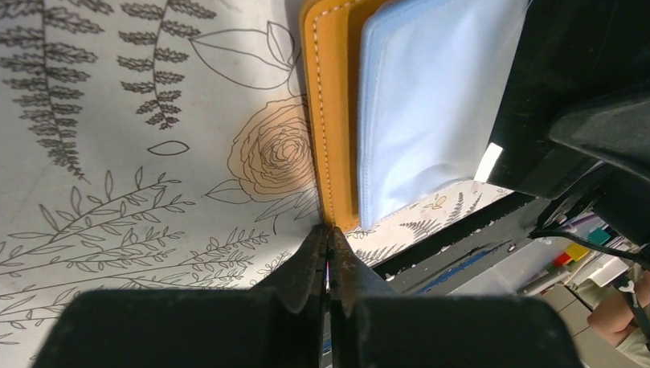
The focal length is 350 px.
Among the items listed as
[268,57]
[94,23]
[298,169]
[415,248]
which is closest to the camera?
[94,23]

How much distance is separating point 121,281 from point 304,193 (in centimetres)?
6.6

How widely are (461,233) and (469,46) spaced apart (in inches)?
7.31

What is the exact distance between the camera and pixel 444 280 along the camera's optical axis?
1.042ft

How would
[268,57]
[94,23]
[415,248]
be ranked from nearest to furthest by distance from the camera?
1. [94,23]
2. [268,57]
3. [415,248]

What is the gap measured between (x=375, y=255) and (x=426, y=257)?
71 mm

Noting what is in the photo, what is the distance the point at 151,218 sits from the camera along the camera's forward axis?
100mm

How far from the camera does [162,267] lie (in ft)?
0.381

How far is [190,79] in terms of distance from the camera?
7.8 cm

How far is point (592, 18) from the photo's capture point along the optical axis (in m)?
0.097

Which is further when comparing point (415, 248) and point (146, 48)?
point (415, 248)

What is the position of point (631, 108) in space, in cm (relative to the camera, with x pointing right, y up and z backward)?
(9.4, 2.3, -10.3)

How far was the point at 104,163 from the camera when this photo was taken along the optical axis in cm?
8.1

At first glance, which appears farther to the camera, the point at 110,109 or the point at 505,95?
the point at 505,95

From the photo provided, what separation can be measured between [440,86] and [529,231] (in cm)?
30.9

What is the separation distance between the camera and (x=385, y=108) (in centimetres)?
10.5

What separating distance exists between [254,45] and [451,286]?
1.097ft

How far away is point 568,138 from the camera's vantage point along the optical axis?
0.117 meters

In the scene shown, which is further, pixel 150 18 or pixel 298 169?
pixel 298 169

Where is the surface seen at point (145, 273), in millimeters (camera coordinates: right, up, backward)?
(-59, -30, -114)

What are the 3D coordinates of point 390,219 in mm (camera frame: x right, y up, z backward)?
(34, -19, -180)

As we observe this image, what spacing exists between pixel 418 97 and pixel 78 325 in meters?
0.102

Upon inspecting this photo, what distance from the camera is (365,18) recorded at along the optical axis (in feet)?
0.286
